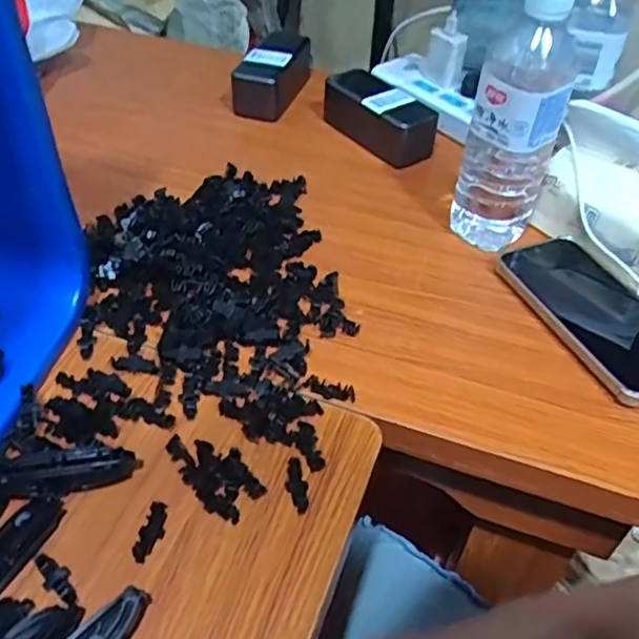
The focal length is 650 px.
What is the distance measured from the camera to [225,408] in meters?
0.431

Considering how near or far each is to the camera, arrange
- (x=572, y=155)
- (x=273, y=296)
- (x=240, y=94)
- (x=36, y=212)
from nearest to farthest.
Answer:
(x=36, y=212)
(x=273, y=296)
(x=572, y=155)
(x=240, y=94)

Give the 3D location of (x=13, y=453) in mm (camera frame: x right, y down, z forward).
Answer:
(-190, 83, 402)

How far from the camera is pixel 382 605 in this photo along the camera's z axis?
0.542 metres

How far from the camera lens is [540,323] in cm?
50.9

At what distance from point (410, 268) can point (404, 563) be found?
10.07 inches

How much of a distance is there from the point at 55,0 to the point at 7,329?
50.7 centimetres

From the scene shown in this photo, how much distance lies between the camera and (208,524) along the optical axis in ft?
1.242

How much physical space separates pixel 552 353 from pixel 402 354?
0.366 ft

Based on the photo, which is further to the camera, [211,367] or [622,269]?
[622,269]

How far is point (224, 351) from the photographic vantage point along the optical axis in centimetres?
47.2

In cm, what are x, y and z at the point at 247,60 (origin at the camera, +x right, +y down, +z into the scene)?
(-7.9, -28.4, 71.1)

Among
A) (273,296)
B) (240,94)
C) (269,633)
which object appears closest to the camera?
(269,633)

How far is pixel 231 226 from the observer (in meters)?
0.548

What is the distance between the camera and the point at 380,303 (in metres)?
0.522

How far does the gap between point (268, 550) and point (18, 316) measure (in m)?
0.245

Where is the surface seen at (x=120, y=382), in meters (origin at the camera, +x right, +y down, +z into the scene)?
(-0.135, 0.043, 0.441)

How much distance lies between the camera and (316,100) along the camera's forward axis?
0.735 m

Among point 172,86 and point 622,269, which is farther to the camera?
point 172,86

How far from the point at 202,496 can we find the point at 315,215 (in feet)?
0.975

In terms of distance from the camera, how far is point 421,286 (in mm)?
541

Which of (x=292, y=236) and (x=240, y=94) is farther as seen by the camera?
(x=240, y=94)

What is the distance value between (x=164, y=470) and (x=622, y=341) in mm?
441
